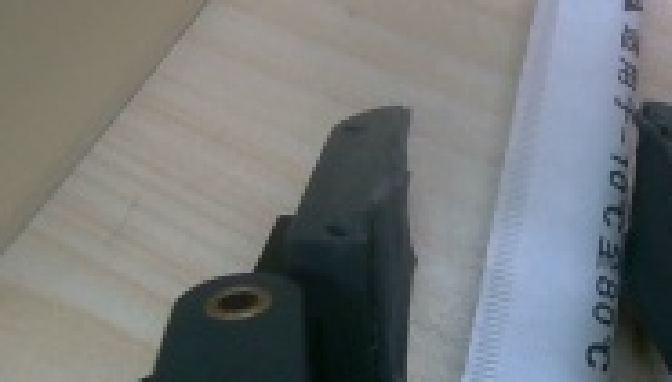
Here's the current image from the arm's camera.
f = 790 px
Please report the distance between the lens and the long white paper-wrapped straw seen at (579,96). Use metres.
0.093 metres

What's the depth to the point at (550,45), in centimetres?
9.7 centimetres

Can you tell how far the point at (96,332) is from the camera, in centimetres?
11.5 centimetres

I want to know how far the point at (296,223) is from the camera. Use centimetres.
7.5 centimetres

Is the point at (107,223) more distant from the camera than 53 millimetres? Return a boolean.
true

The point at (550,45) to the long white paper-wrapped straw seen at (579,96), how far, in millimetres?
8 millimetres

